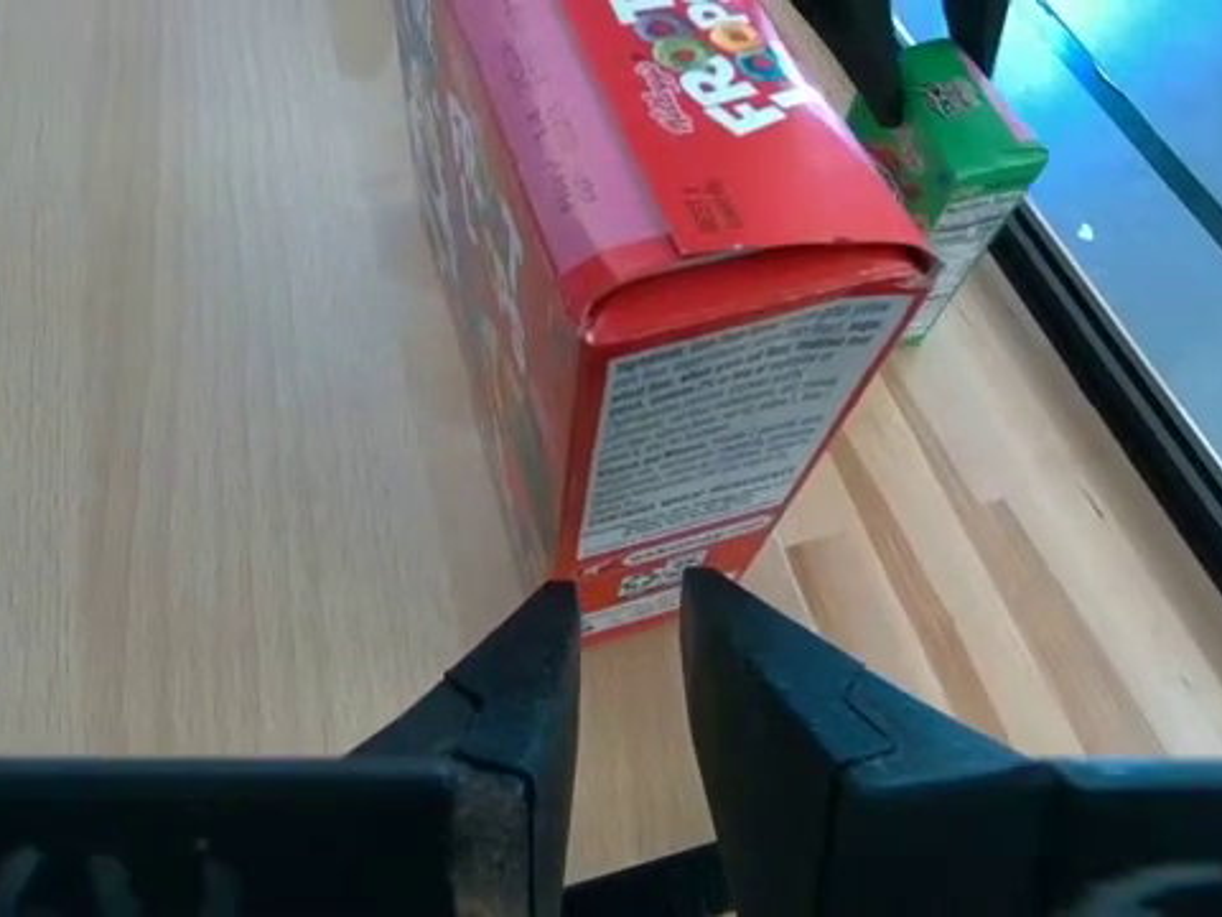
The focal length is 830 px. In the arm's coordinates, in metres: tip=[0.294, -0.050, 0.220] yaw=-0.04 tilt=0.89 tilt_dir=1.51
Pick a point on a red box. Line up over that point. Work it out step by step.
Red box: pixel (668, 255)
Going straight down, the gripper lands at: (593, 741)
Offset right in the picture: about -0.001 m
Offset up in the picture: about 0.021 m
Picture right, in the arm's axes = (cos(yaw), sin(yaw)) = (cos(-0.04), sin(-0.04)) = (0.999, -0.040)
Picture up, in the arm's axes = (-sin(yaw), cos(yaw)) = (0.040, 0.999)
Move = offset right * picture right + offset up * picture up = -0.001 * (0.999, -0.040) + 0.021 * (0.040, 0.999) = (0.000, 0.021) m
Target = tip + move = (0.294, -0.050) + (0.000, 0.021) = (0.294, -0.029) m
Distance to move = sqrt(0.000^2 + 0.021^2) = 0.021 m
Lined up before moving (within 0.02 m)? 0.021 >= 0.02, so no
